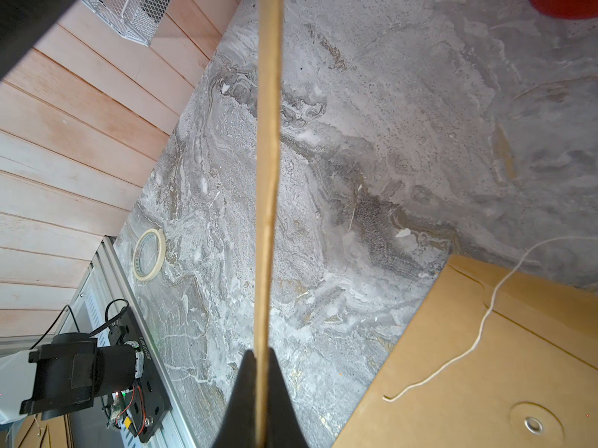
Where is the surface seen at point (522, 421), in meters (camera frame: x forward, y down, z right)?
(0.195, 0.123, 0.146)

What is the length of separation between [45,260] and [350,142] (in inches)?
25.65

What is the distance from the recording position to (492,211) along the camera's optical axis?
0.232m

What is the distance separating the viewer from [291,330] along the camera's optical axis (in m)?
0.282

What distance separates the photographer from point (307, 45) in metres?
0.376

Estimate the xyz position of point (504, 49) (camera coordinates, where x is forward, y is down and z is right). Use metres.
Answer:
(0.257, -0.148, 0.182)

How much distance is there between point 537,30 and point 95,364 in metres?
0.577

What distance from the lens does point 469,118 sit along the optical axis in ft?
0.839

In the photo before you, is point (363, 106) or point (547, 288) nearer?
point (547, 288)

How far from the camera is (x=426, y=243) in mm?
247

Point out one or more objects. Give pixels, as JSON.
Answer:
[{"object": "thin strip", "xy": [268, 155]}, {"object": "loose white string", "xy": [477, 339]}]

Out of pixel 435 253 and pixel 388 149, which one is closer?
pixel 435 253

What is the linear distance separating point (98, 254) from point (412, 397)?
2.138 feet

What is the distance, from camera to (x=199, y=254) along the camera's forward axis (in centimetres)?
37.9

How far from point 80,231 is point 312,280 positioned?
54.3 centimetres

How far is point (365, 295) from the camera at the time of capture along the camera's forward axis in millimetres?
258

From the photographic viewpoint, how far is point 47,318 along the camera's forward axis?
0.528 m

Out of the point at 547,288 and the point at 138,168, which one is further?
the point at 138,168
